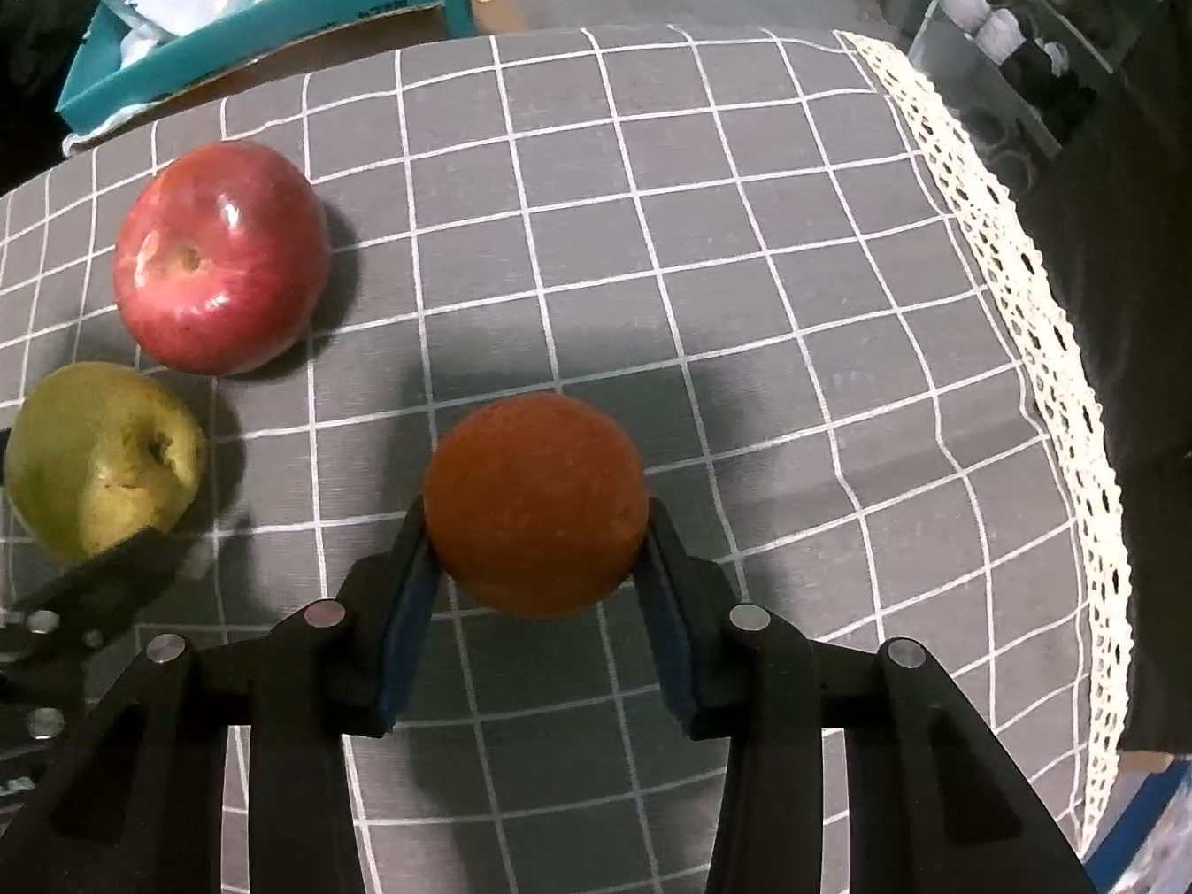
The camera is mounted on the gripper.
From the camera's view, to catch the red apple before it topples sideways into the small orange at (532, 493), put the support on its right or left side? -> Right
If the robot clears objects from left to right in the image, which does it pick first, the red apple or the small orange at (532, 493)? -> The red apple
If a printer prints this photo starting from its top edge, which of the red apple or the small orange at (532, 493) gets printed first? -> The red apple
